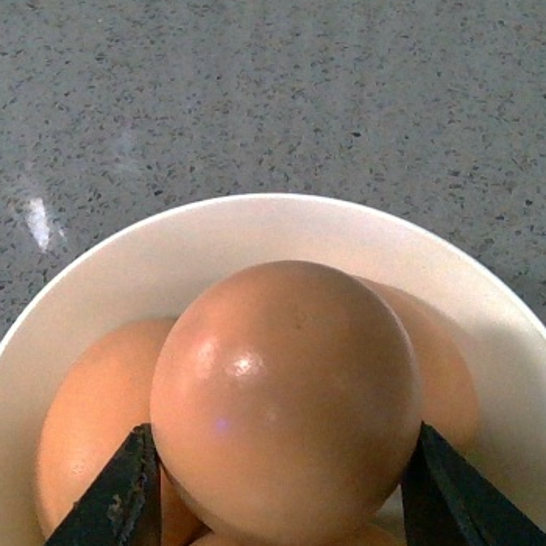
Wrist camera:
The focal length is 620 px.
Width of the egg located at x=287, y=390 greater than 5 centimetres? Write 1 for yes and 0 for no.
0
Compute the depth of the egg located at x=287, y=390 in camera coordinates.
Close to 8.2 centimetres.
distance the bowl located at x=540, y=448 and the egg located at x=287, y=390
About 6.9 centimetres.
